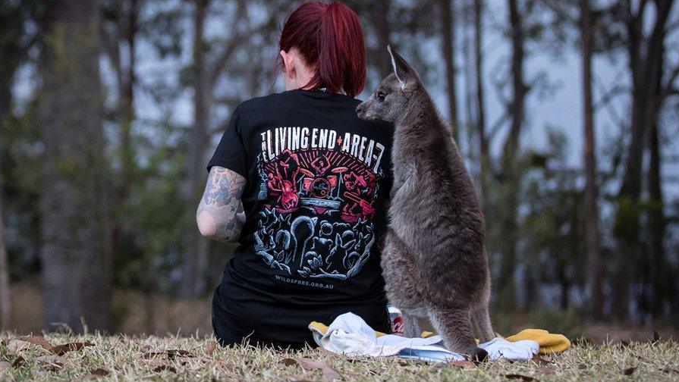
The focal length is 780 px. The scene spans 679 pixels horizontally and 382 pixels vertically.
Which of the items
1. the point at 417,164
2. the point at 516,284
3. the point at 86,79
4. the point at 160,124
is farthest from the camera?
the point at 160,124

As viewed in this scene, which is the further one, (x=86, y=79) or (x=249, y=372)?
(x=86, y=79)

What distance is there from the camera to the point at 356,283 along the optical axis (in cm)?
433

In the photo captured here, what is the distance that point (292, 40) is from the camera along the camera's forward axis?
4422 millimetres

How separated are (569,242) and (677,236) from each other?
1.93m

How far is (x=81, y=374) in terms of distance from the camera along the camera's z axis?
11.8 ft

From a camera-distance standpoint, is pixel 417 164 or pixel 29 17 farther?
pixel 29 17

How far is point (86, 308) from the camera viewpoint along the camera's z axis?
11.0m

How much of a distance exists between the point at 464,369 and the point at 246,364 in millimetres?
1050

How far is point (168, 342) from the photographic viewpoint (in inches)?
190

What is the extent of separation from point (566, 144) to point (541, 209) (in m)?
2.81

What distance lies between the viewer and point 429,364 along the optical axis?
3816 mm

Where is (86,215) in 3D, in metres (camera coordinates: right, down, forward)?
(-3.53, 0.34, 10.80)

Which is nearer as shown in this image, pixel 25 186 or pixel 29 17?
pixel 25 186

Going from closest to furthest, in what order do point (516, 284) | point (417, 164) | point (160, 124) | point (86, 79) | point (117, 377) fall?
point (117, 377) → point (417, 164) → point (86, 79) → point (516, 284) → point (160, 124)

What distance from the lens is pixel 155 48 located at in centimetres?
2226

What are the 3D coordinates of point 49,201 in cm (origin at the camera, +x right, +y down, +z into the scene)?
(-405, 14, 1082)

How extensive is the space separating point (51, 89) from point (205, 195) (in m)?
7.55

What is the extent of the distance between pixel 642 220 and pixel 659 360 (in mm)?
10717

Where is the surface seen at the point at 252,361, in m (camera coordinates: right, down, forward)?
(-0.43, 0.84, 3.82)

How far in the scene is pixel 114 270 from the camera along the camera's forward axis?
1314 cm

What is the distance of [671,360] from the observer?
401cm

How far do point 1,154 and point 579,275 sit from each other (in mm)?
12606
